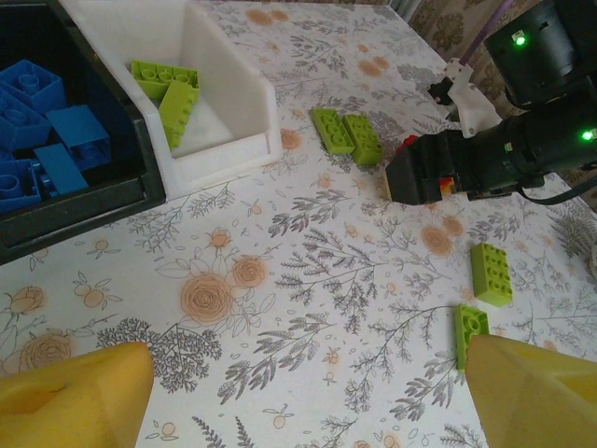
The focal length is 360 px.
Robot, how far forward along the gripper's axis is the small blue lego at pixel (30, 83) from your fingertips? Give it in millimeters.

Approx. 235 mm

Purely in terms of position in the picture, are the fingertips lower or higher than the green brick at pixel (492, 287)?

Lower

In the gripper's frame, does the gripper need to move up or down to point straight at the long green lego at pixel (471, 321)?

Down

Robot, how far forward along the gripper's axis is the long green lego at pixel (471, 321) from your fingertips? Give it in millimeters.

Approx. 204 mm

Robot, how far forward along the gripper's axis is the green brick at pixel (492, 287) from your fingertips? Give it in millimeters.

Approx. 234 mm

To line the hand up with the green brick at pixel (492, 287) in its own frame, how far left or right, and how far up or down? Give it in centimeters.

Right by 19.1 cm, then down by 14.6 cm

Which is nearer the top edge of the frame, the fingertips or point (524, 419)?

The fingertips

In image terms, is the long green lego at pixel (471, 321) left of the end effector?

No

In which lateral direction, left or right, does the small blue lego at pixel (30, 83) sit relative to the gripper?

Left

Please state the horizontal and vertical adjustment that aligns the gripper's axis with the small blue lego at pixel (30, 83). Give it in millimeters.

Left by 218 mm, then up by 48 mm

